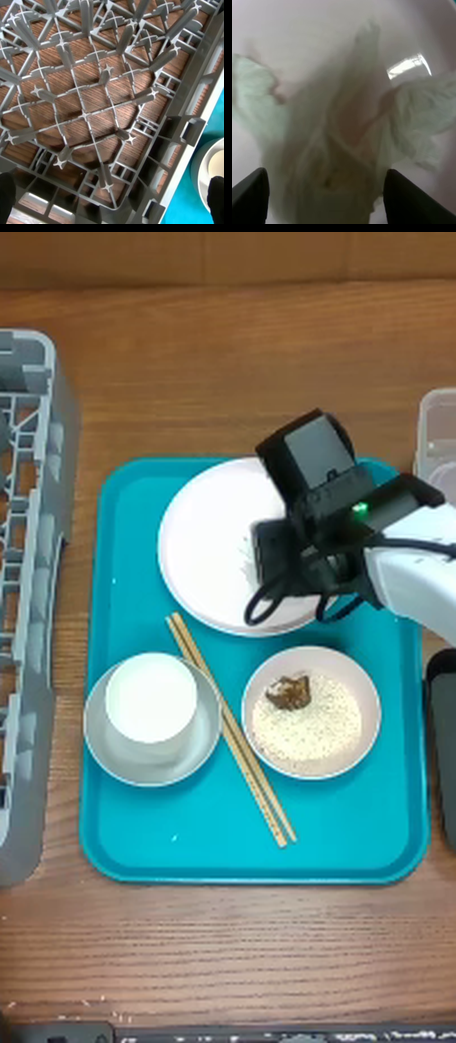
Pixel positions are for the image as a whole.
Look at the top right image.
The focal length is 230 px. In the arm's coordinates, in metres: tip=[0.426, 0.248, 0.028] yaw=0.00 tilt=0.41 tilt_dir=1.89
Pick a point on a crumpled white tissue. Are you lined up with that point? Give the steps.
Crumpled white tissue: pixel (382, 120)
Spot straight below the gripper: (330, 165)
Error right in the image ~ 0.026 m
Error up in the image ~ 0.024 m
Image right, in the arm's axes = (cos(yaw), sin(yaw)) = (cos(0.00), sin(0.00)) = (1.000, 0.000)
Image up, in the arm's axes = (-sin(yaw), cos(yaw)) = (0.000, 1.000)
Move = error right * image right + error up * image up = 0.026 * (1.000, 0.000) + 0.024 * (0.000, 1.000) = (0.026, 0.024) m
Goal = tip + move = (0.426, 0.248) + (0.026, 0.024) = (0.452, 0.272) m
Length of the move = sqrt(0.026**2 + 0.024**2) = 0.035 m
Lined up (within 0.02 m)? 0.035 >= 0.02, so no
